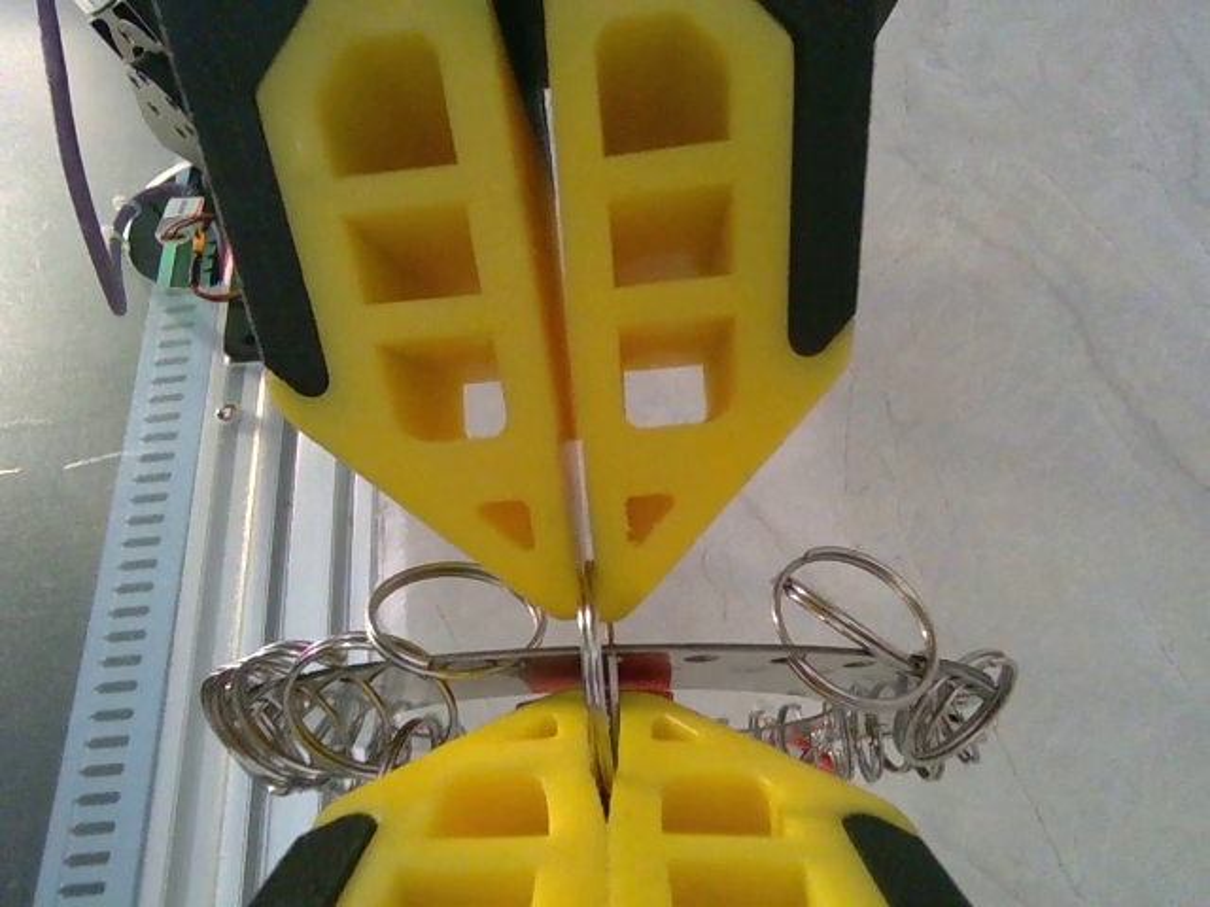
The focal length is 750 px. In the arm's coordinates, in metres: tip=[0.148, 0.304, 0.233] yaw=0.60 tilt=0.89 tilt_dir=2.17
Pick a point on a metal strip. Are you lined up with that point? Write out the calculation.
Metal strip: at (103, 798)
Going straight down, the gripper lands at: (609, 779)
Error right in the image ≈ -0.208 m
Error up in the image ≈ -0.007 m
Image right, in the arm's axes = (cos(yaw), sin(yaw)) = (cos(0.60), sin(0.60)) = (0.825, 0.565)
Image up, in the arm's axes = (-sin(yaw), cos(yaw)) = (-0.565, 0.825)
Move = error right × image right + error up × image up = -0.208 × (0.825, 0.565) + (-0.007) × (-0.565, 0.825) = (-0.168, -0.123) m
Goal = tip + move = (0.148, 0.304) + (-0.168, -0.123) = (-0.020, 0.181) m
Length of the move = √((-0.168)² + (-0.123)²) = 0.208 m
Lined up (within 0.02 m)? 0.208 ≥ 0.02, so no
